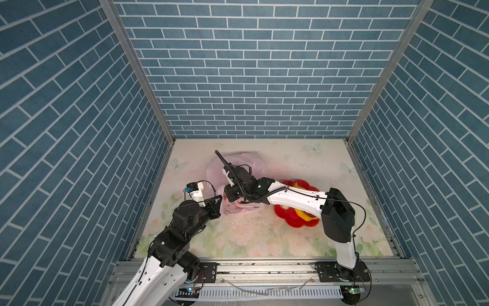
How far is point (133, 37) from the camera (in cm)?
80.9
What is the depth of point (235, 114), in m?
1.12
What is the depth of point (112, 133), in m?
0.74
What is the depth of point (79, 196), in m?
0.60
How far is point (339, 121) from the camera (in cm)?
117.8
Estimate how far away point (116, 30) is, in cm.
76.0
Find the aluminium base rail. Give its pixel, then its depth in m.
(293, 276), 0.751 m
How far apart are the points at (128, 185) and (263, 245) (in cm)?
65.8
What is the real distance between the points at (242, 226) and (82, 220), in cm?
58.4
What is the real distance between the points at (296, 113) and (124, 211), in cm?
99.8
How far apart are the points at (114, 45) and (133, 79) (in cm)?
14.8
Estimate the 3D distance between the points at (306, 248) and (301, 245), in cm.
2.5
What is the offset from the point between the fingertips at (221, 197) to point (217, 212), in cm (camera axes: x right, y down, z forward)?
0.3, 2.9, -10.4
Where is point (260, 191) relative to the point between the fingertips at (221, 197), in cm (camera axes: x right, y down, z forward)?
14.7, -4.2, -11.3
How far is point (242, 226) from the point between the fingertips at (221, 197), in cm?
22.9
